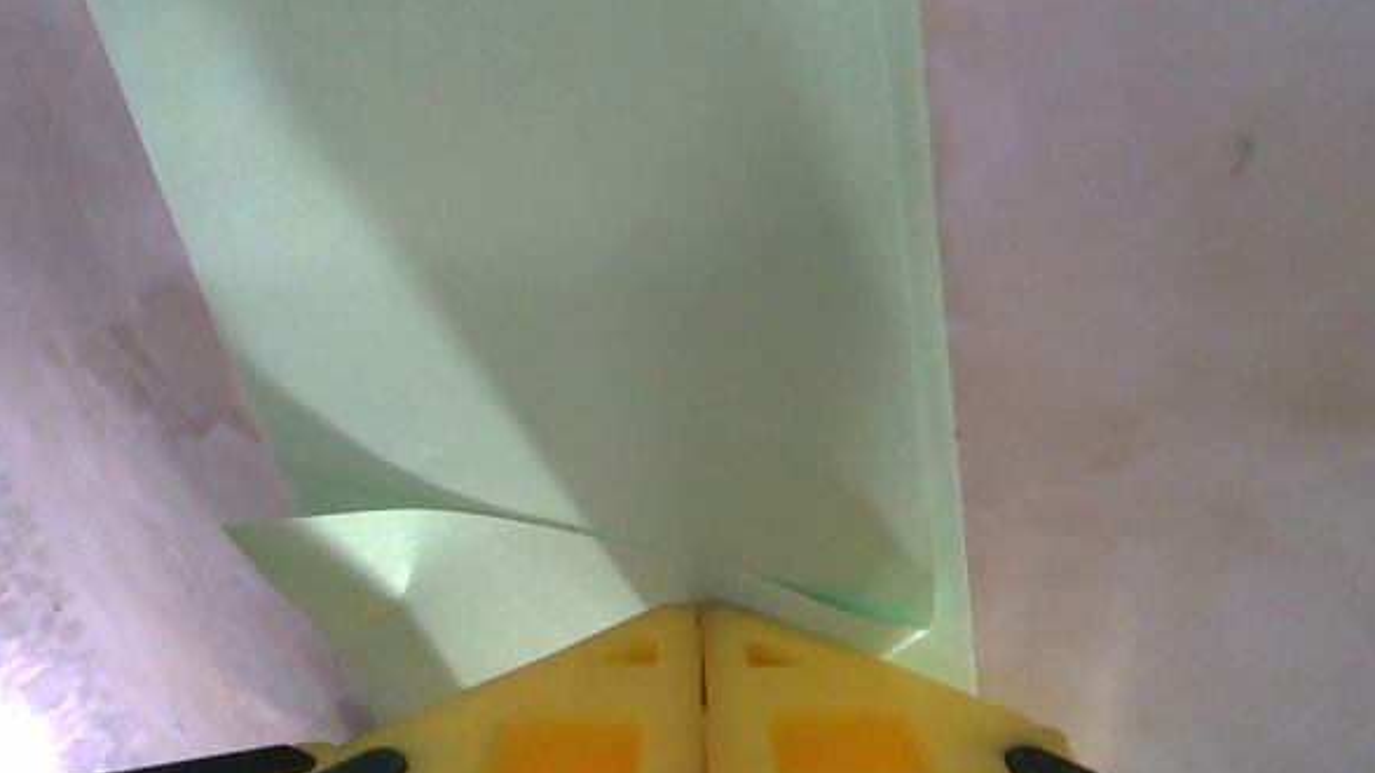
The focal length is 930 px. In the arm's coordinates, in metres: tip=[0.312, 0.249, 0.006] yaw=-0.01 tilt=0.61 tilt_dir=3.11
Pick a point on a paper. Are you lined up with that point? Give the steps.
Paper: pixel (509, 36)
Going straight down, the gripper lands at: (712, 650)
Error right in the picture ≈ -0.021 m
Error up in the picture ≈ 0.059 m
Picture right, in the arm's axes = (cos(yaw), sin(yaw)) = (cos(-0.01), sin(-0.01)) = (1.000, -0.010)
Picture up, in the arm's axes = (-sin(yaw), cos(yaw)) = (0.010, 1.000)
Move = error right * picture right + error up * picture up = -0.021 * (1.000, -0.010) + 0.059 * (0.010, 1.000) = (-0.020, 0.059) m
Target = tip + move = (0.312, 0.249) + (-0.020, 0.059) = (0.292, 0.308) m
Distance to move = sqrt((-0.020)^2 + 0.059^2) = 0.062 m
Lined up (within 0.02 m)? 0.062 >= 0.02, so no
